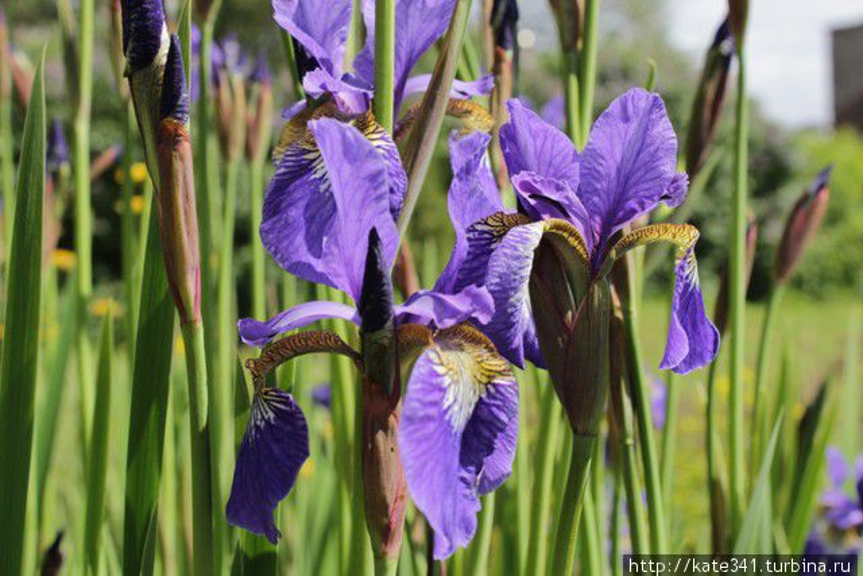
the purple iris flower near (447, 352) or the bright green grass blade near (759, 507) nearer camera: The purple iris flower.
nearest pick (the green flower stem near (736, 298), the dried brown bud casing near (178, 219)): The dried brown bud casing.
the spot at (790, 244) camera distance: 61 centimeters.
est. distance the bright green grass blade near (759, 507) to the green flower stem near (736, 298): 9 centimeters.
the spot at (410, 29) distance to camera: 39 centimeters.
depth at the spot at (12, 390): 40 centimeters.
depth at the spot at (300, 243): 34 centimeters.
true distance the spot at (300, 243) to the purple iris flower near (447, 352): 4 centimeters.
